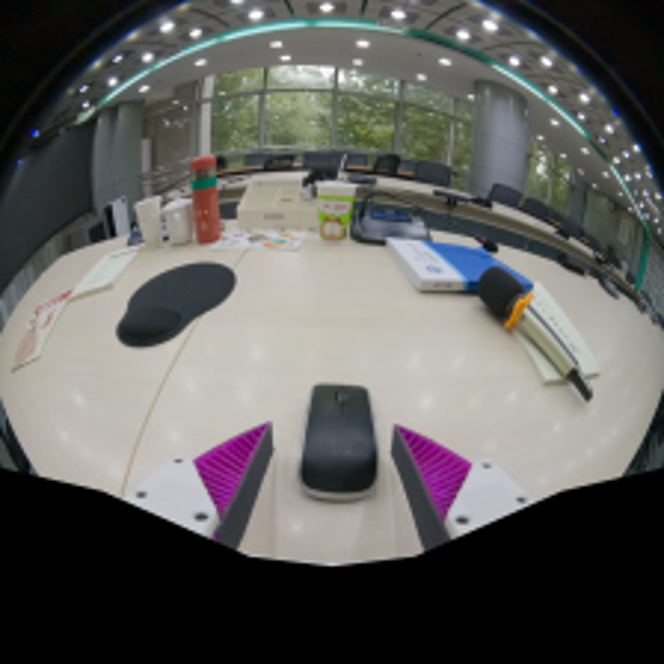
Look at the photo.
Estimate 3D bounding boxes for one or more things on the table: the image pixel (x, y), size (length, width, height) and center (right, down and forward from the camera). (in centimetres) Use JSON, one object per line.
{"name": "black electronic device", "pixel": [339, 455], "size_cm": [10.1, 5.4, 3.0], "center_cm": [0.6, 8.7, 19.7]}

